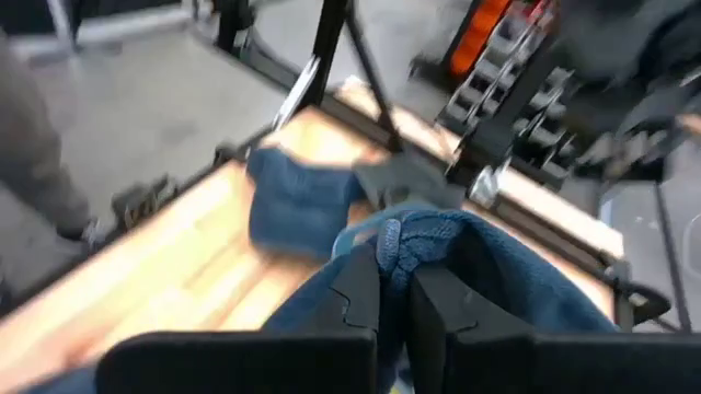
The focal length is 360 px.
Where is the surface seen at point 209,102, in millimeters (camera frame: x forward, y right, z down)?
(1940, -785, -544)

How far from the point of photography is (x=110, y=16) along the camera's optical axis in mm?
2107

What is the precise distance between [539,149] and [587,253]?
5.851ft

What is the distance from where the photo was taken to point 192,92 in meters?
1.949

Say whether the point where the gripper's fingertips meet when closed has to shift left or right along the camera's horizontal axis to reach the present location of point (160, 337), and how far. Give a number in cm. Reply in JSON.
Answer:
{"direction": "left", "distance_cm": 3.0}

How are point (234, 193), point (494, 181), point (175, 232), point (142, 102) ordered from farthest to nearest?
point (142, 102) → point (494, 181) → point (234, 193) → point (175, 232)

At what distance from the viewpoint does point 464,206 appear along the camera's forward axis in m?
0.716

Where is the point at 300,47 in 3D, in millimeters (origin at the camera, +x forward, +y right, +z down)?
(2708, -391, -1183)

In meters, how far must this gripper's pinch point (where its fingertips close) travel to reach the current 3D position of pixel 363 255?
0.018

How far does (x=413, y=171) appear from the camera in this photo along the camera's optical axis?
2.277 ft

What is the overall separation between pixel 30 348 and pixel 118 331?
0.262 feet

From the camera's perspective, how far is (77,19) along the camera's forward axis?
1.963 metres

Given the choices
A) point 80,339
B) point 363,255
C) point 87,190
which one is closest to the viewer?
point 363,255

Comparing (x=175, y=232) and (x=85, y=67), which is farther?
(x=85, y=67)

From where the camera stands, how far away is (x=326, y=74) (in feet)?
2.441

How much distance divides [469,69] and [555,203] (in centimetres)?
214.7

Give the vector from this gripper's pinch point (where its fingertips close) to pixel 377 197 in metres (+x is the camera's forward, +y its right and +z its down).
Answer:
(0.510, 0.035, -0.023)

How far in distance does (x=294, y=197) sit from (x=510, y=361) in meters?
0.517

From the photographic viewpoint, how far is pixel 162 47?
214.5 cm

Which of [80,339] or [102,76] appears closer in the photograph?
[80,339]

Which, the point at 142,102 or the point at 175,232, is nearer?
the point at 175,232

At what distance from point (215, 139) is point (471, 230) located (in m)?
1.844

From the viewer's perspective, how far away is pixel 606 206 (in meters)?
2.628

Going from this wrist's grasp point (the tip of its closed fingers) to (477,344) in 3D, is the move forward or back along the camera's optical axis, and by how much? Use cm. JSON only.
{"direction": "back", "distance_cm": 5.8}

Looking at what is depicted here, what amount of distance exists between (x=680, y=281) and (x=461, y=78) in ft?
6.703

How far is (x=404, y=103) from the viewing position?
256.8 cm

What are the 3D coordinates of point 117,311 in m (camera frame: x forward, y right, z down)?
(0.418, -0.281, 0.134)
